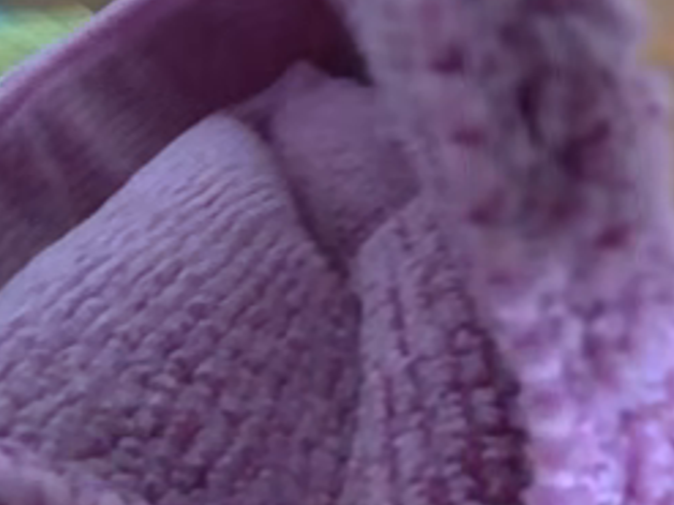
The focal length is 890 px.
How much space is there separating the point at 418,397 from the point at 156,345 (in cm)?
2.8

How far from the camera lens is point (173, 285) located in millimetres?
95

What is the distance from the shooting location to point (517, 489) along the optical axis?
0.07 meters

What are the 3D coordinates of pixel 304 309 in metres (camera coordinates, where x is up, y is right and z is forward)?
(-0.006, -0.003, 0.096)

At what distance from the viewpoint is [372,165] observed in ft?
0.34

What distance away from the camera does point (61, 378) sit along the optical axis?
0.09 meters

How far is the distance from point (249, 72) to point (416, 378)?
0.06 metres

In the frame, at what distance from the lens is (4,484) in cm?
7.9

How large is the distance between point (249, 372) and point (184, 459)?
0.037 feet

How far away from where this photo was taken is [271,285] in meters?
0.10

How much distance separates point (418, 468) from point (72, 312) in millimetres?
39

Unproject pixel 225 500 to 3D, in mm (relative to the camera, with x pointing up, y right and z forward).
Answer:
(-23, -10, 83)

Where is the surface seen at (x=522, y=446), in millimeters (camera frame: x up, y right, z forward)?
(-17, 16, 74)

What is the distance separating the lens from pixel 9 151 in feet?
0.38

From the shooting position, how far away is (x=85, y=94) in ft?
0.39

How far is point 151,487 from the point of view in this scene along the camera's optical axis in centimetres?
8.2
